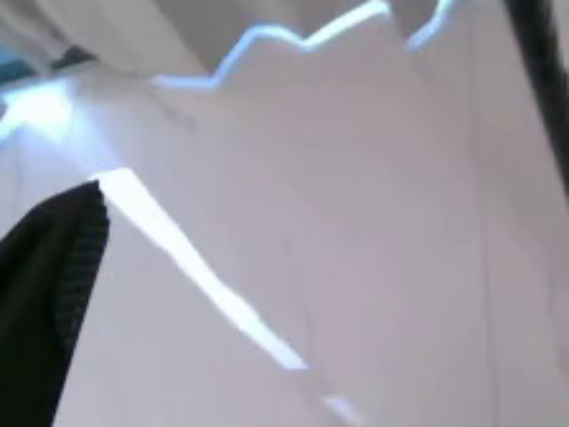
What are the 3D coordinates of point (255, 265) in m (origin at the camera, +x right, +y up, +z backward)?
(-0.042, -0.083, -1.308)

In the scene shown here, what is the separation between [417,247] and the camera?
120.0 centimetres

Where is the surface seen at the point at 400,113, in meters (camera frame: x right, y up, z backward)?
(0.191, 0.162, -1.335)

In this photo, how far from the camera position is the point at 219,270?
133.1 cm

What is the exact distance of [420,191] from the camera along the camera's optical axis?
124.8 centimetres

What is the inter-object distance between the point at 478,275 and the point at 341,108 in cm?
40.6

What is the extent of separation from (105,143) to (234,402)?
2.026 ft

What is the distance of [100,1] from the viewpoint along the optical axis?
145.8 cm

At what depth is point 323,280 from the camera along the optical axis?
123.8 centimetres

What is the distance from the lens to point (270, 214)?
1343mm

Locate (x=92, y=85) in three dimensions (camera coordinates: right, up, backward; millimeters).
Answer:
(-374, 253, -1683)

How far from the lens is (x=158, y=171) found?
1.491m

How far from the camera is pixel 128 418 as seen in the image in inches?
49.82

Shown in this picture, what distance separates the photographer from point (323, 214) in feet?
4.264
